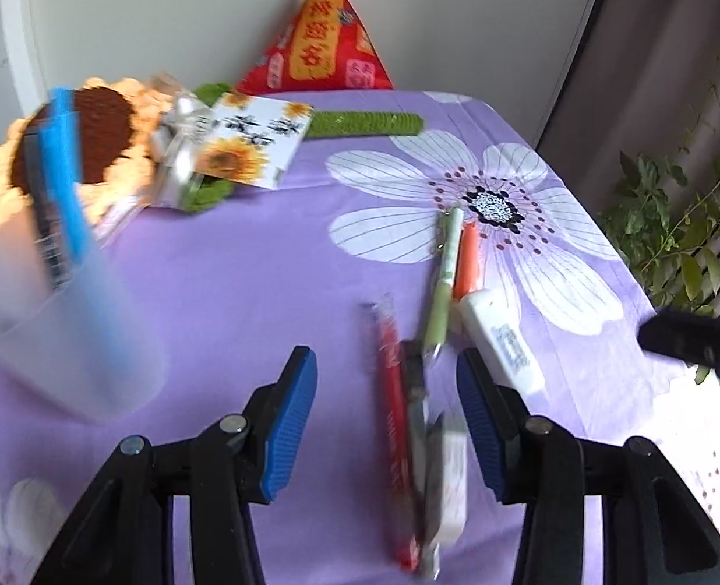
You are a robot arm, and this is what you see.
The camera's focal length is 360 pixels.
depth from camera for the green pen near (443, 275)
About 8.5 inches.

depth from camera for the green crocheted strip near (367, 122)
About 11.8 inches.

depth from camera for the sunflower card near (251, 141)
About 9.8 inches.

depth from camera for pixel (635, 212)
About 15.4 inches.

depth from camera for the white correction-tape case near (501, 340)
About 7.2 inches.

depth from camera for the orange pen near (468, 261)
About 8.7 inches.

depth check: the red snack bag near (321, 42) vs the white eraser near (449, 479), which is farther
The red snack bag is the farther one.

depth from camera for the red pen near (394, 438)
Looks like 6.3 inches.

